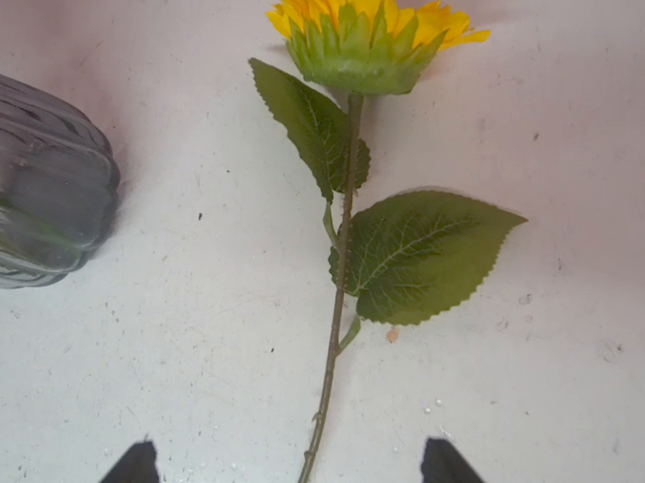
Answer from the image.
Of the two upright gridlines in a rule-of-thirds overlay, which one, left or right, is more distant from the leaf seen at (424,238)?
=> left
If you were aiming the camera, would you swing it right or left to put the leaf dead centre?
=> right
